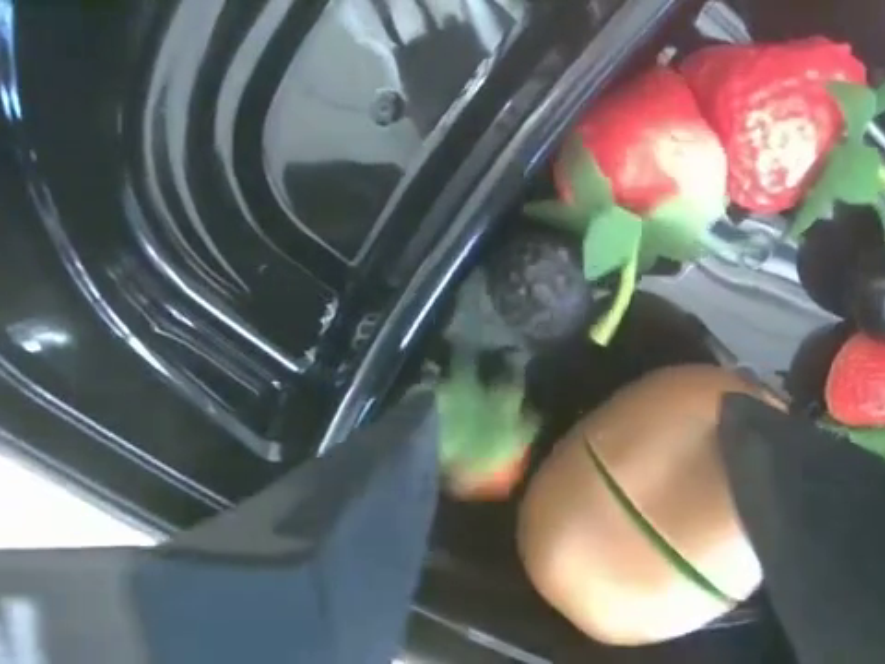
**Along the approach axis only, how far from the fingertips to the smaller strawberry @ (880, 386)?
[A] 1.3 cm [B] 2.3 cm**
B

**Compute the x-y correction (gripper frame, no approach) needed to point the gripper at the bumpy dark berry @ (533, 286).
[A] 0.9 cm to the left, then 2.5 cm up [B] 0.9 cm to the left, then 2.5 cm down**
A

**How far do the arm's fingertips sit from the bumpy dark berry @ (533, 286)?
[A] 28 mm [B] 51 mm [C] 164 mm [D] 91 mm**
A

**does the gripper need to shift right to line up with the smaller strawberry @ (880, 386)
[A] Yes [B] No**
A

